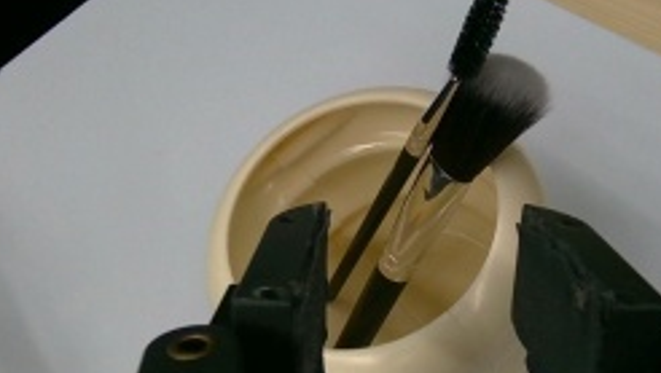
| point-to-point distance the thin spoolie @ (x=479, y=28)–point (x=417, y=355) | 7.9 centimetres |
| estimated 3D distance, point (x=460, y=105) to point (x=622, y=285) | 7.9 centimetres |
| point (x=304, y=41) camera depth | 34.9 centimetres |
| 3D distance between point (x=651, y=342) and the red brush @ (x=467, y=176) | Not in this picture |
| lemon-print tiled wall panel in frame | No |
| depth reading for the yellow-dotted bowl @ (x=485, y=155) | Yellow-dotted bowl not found |
